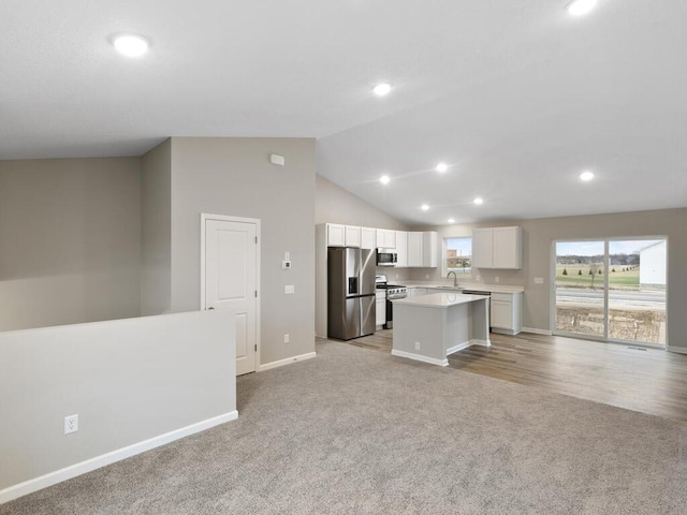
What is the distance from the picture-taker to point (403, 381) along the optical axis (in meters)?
4.25

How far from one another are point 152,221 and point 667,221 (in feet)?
25.6

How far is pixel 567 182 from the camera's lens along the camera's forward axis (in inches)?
221

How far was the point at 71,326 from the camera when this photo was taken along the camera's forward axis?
243 centimetres

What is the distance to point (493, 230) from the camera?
761 centimetres

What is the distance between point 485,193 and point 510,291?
6.80 feet

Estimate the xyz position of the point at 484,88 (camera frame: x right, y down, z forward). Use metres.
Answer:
(1.41, -1.68, 3.67)

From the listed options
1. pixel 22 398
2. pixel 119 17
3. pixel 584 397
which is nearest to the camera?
pixel 119 17

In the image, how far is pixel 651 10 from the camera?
91.5 inches

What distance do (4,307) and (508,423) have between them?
5.20 metres

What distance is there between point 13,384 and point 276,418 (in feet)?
6.12

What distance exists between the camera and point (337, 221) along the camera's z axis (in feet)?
23.7

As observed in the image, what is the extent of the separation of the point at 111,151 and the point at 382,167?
378 centimetres

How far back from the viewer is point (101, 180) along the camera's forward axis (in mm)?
4426

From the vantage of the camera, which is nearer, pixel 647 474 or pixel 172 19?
pixel 172 19

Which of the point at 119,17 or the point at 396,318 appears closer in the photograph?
the point at 119,17

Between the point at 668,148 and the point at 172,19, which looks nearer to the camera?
the point at 172,19

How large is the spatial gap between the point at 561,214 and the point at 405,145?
3.81 metres

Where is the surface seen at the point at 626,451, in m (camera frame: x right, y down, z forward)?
(2.12, 1.45, 2.76)

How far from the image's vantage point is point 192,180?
13.1ft

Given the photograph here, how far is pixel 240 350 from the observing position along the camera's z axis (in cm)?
441

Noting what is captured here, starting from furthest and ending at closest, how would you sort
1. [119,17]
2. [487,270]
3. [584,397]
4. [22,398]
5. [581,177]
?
1. [487,270]
2. [581,177]
3. [584,397]
4. [22,398]
5. [119,17]

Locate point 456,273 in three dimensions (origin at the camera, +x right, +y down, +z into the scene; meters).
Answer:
(2.62, 0.36, 8.51)
